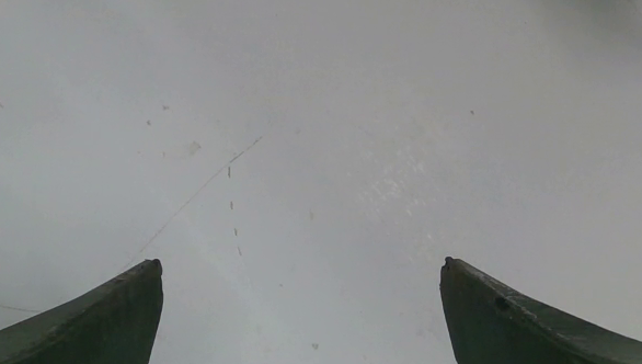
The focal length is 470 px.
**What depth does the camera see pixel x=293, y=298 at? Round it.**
27 cm

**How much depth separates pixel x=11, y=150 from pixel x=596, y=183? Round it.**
9 cm

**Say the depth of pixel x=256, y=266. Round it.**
27 cm

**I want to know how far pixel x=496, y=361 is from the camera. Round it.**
11 cm

